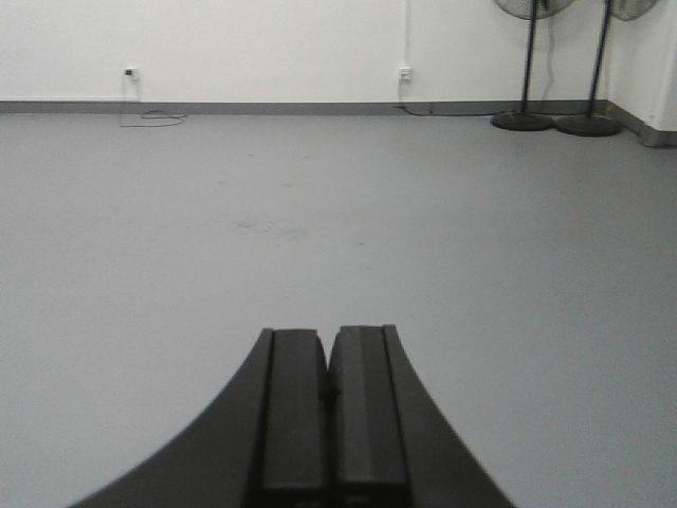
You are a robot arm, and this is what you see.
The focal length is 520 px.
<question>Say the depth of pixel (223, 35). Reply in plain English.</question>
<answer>Looking through the camera, pixel (223, 35) is about 359.7 cm away.</answer>
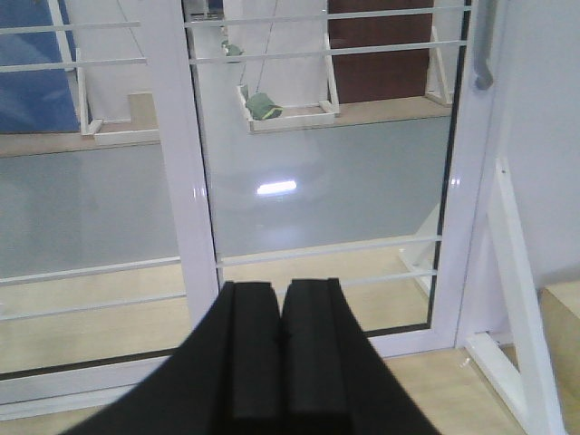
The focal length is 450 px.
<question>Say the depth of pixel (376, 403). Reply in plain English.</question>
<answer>Looking through the camera, pixel (376, 403) is about 7.2 cm away.</answer>
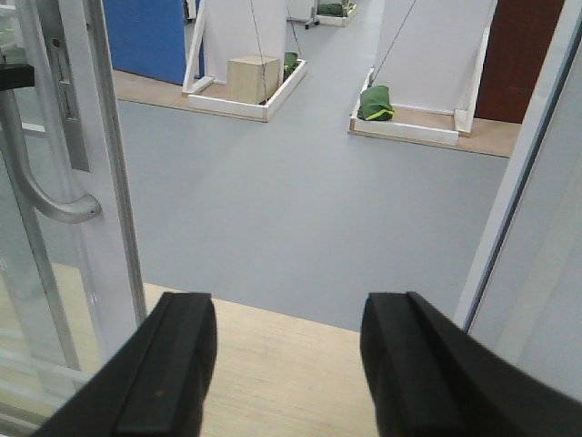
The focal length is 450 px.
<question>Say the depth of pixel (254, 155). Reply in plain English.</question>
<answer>Looking through the camera, pixel (254, 155) is about 234.8 cm away.</answer>
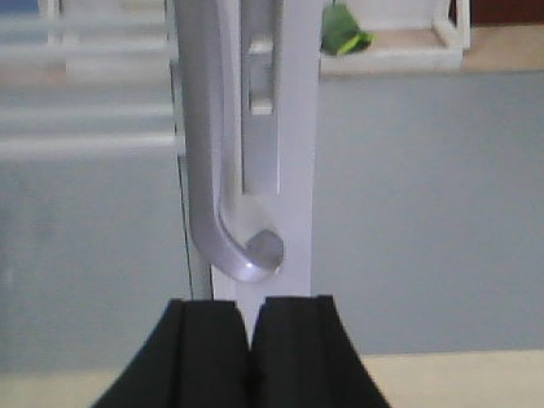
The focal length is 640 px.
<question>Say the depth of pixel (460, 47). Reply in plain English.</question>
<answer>Looking through the camera, pixel (460, 47) is about 260.2 cm away.</answer>
